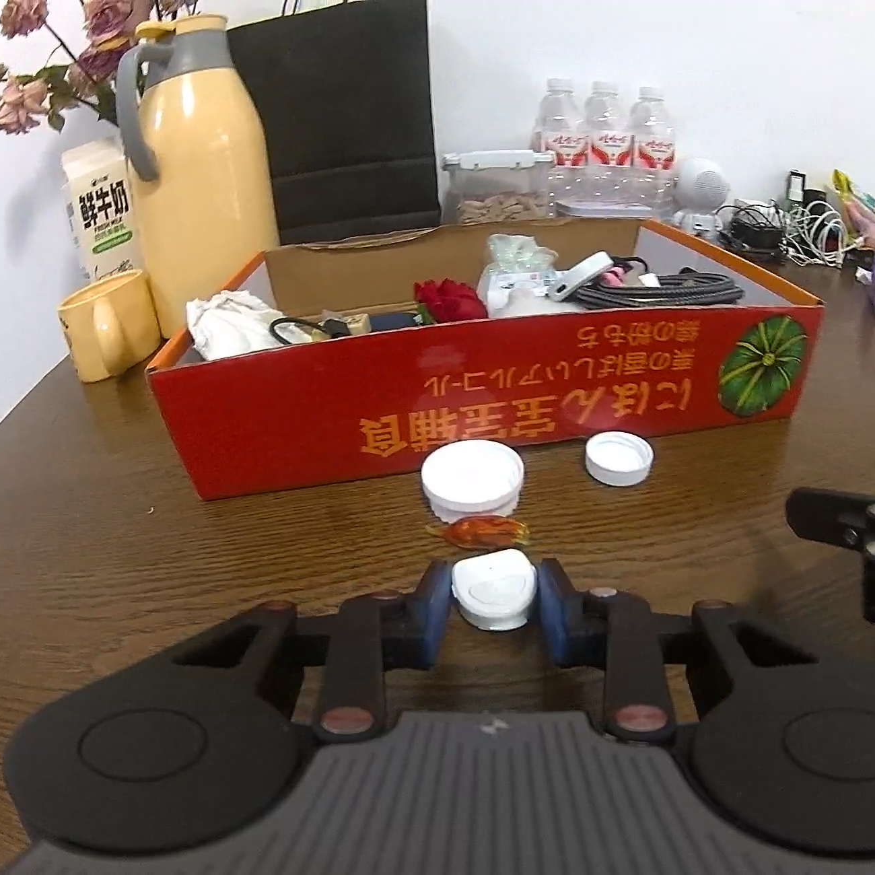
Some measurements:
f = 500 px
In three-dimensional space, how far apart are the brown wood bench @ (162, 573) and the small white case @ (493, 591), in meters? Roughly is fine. Approximately 0.15 m.
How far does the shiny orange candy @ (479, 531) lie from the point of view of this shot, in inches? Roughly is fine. Looks like 7 in.
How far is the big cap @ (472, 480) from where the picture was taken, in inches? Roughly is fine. Its depth is about 8 in.
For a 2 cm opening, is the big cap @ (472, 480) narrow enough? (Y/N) N
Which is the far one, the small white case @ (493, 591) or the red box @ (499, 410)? The red box.
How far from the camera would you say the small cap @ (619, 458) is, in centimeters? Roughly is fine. Estimated at 22 cm.
